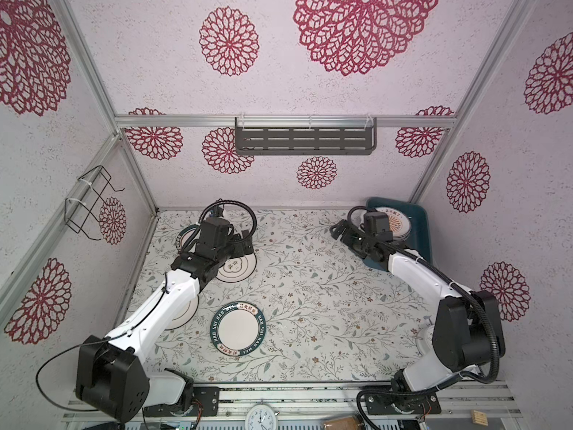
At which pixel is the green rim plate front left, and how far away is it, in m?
(237, 320), 0.907 m
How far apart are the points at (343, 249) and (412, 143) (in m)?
0.489
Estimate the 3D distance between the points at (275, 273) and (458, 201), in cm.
71.9
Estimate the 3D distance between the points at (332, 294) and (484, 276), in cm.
48.4
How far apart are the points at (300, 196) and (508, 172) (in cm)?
72.3
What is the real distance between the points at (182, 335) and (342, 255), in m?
0.657
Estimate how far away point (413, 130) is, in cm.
100.8
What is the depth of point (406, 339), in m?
0.870
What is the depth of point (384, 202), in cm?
121.7
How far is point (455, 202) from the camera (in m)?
1.005
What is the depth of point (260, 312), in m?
0.910
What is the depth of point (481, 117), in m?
0.881
